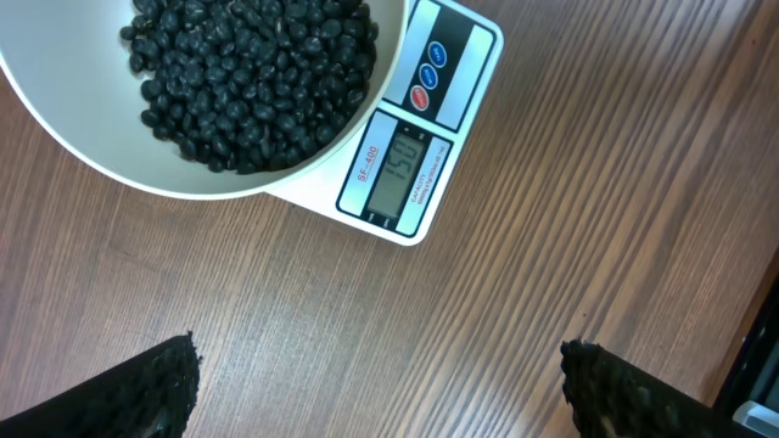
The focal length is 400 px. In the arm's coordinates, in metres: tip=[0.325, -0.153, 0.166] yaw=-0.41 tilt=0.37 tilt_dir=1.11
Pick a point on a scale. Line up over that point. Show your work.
Scale: at (377, 187)
Spot straight below the gripper: (384, 245)
Error right in the picture ~ -0.005 m
Error up in the picture ~ 0.041 m
Picture right, in the arm's axes = (cos(yaw), sin(yaw)) = (cos(-0.41), sin(-0.41)) = (0.917, -0.399)
Picture up, in the arm's axes = (-sin(yaw), cos(yaw)) = (0.399, 0.917)
Move = error right * picture right + error up * picture up = -0.005 * (0.917, -0.399) + 0.041 * (0.399, 0.917) = (0.012, 0.040) m
Target = tip + move = (0.325, -0.153) + (0.012, 0.040) = (0.337, -0.113) m
Distance to move = sqrt(0.012**2 + 0.040**2) = 0.042 m
Lined up before the move (within 0.02 m)? 0.042 >= 0.02, so no
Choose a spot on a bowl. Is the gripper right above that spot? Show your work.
Bowl: at (63, 49)
Spot straight below the gripper: (384, 245)
Error right in the picture ~ -0.150 m
Error up in the picture ~ 0.104 m
Picture right, in the arm's axes = (cos(yaw), sin(yaw)) = (cos(-0.41), sin(-0.41)) = (0.917, -0.399)
Picture up, in the arm's axes = (-sin(yaw), cos(yaw)) = (0.399, 0.917)
Move = error right * picture right + error up * picture up = -0.150 * (0.917, -0.399) + 0.104 * (0.399, 0.917) = (-0.096, 0.155) m
Target = tip + move = (0.325, -0.153) + (-0.096, 0.155) = (0.229, 0.002) m
Distance to move = sqrt((-0.096)**2 + 0.155**2) = 0.182 m
Lined up (within 0.02 m)? 0.182 >= 0.02, so no
